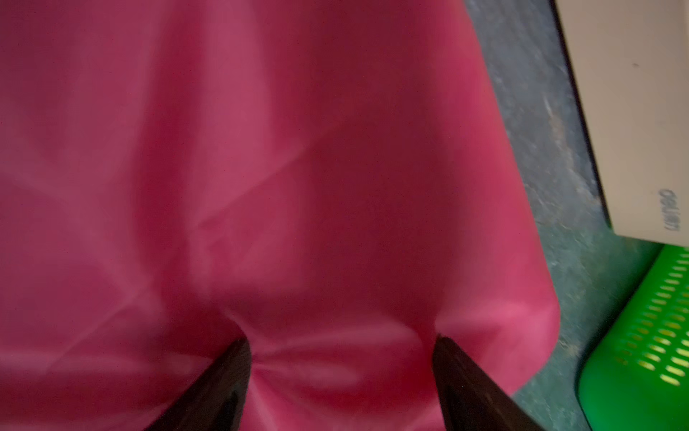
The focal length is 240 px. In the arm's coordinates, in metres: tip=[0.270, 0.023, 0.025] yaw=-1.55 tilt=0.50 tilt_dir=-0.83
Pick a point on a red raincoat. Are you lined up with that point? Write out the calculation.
Red raincoat: pixel (298, 149)
Spot straight below the gripper: (328, 326)
Error right in the picture ~ -0.011 m
Error up in the picture ~ 0.073 m
Picture right, in the arm's axes = (cos(yaw), sin(yaw)) = (cos(-1.55), sin(-1.55)) = (0.021, -1.000)
Picture up, in the arm's axes = (-sin(yaw), cos(yaw)) = (1.000, 0.021)
Move = error right * picture right + error up * picture up = -0.011 * (0.021, -1.000) + 0.073 * (1.000, 0.021) = (0.073, 0.013) m
New position = tip + move = (0.270, 0.023) + (0.073, 0.013) = (0.343, 0.036) m
Length of the move = sqrt(0.073**2 + 0.013**2) = 0.074 m
Lined up (within 0.02 m)? 0.074 >= 0.02, so no
